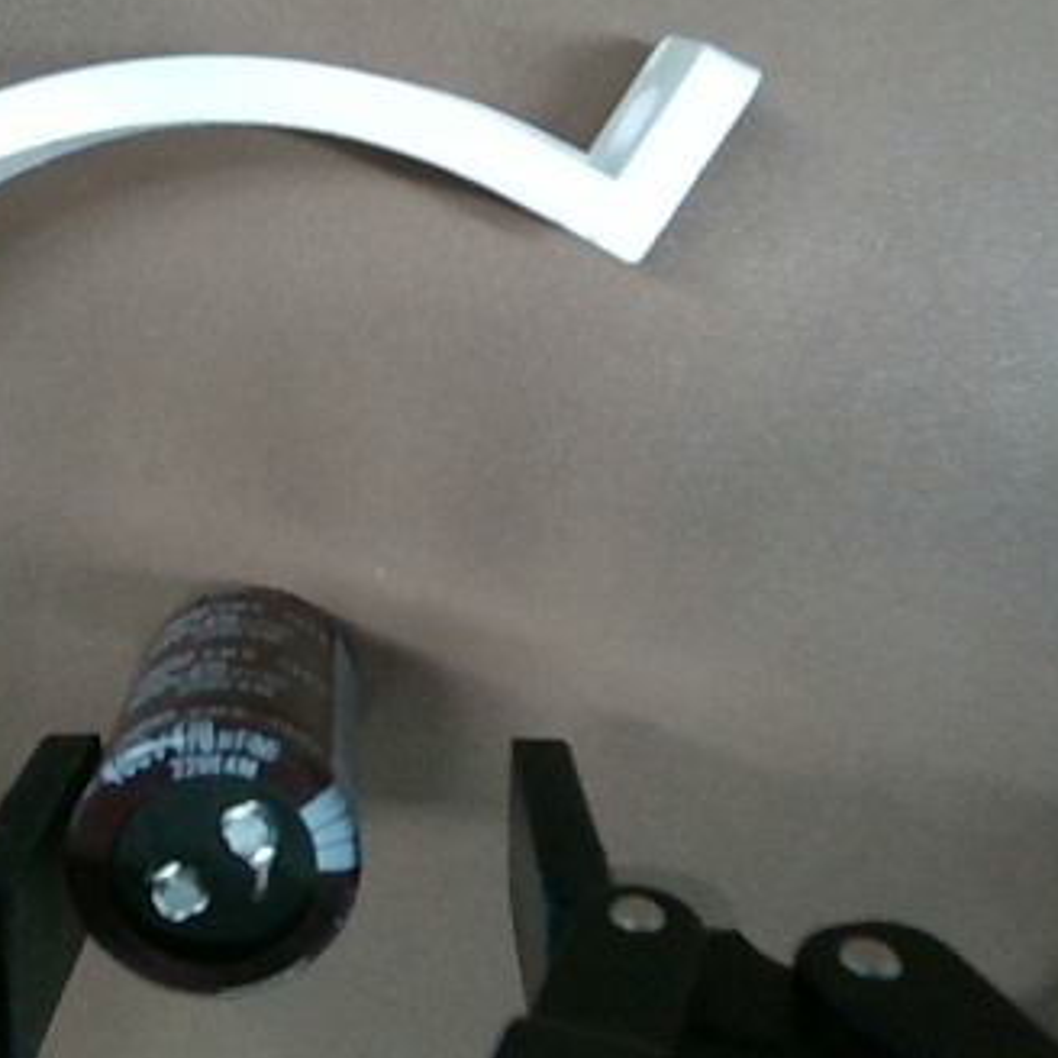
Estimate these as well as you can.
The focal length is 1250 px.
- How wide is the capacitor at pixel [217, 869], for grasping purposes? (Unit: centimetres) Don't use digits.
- Three centimetres.
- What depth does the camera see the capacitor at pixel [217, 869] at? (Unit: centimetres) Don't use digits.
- Twelve centimetres.
